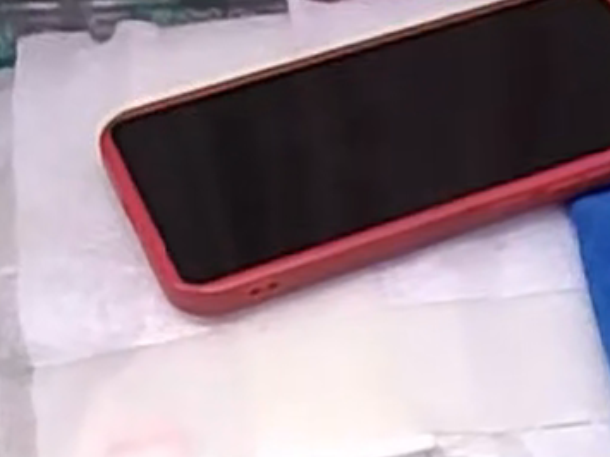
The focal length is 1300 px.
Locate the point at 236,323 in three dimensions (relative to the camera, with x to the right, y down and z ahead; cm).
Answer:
(-1.7, 2.4, 33.0)

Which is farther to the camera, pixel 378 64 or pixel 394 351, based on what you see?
pixel 378 64

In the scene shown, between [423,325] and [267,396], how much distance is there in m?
0.045

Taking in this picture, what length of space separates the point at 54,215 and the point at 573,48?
6.27 inches

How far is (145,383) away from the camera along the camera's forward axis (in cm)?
32.2

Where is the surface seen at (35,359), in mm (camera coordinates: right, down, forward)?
(-69, 34, 333)

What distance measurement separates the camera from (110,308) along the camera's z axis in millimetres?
339

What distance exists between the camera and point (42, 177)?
375 mm

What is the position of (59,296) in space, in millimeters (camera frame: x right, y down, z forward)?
(-64, 18, 344)

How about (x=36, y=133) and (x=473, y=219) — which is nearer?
(x=473, y=219)

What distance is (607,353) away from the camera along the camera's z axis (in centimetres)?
32.0

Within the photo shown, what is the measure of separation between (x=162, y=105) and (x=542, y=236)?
114 millimetres

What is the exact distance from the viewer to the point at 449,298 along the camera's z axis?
1.111ft

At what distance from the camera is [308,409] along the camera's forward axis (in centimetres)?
31.2

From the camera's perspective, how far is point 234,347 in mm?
327

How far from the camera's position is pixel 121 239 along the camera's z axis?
1.162 feet

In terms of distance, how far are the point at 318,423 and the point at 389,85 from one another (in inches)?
4.76

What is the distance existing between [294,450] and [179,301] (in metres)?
0.051

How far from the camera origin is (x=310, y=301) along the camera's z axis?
335 millimetres

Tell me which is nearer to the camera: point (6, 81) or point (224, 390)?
point (224, 390)

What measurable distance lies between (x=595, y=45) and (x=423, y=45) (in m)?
0.051
